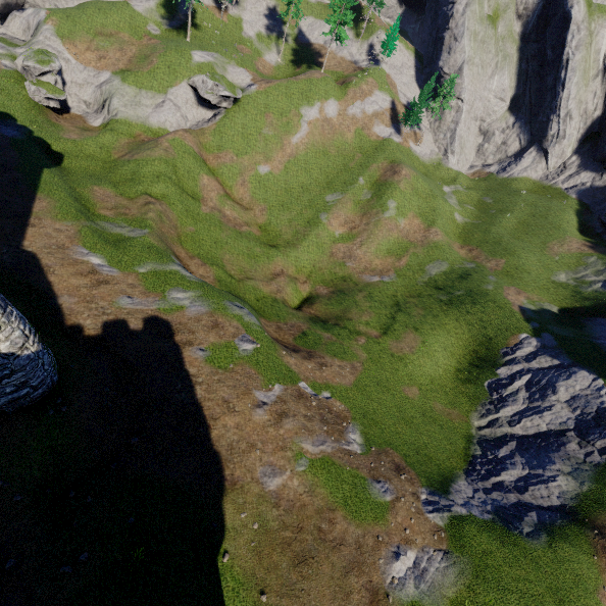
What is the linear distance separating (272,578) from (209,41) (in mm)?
70349

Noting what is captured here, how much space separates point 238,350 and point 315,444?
861 cm

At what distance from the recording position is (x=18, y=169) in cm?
3094

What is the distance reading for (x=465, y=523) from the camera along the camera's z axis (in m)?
19.4

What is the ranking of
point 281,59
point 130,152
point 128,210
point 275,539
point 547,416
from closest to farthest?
point 275,539 < point 547,416 < point 128,210 < point 130,152 < point 281,59

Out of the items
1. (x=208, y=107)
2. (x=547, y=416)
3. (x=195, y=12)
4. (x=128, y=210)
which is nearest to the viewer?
(x=547, y=416)

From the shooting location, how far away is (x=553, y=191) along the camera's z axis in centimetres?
5846

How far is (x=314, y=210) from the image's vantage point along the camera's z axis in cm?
4925

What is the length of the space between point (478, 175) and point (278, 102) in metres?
41.4

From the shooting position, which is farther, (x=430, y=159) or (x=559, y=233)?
(x=430, y=159)

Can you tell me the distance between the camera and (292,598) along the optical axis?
558 inches

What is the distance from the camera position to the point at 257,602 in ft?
45.1

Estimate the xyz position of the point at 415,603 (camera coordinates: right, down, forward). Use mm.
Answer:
(5311, 14125, 15255)

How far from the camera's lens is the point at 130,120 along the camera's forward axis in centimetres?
4474

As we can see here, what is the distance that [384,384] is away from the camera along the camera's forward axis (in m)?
30.6

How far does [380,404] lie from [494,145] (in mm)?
63854

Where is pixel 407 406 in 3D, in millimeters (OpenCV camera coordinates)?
(9493, 9375, 29401)

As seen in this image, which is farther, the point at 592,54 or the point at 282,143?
the point at 592,54

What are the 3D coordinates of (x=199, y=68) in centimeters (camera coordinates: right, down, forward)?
(-1557, -3531, 4952)

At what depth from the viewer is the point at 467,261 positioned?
4735cm

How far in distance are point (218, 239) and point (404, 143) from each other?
41.9 meters

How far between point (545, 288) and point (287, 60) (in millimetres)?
60322
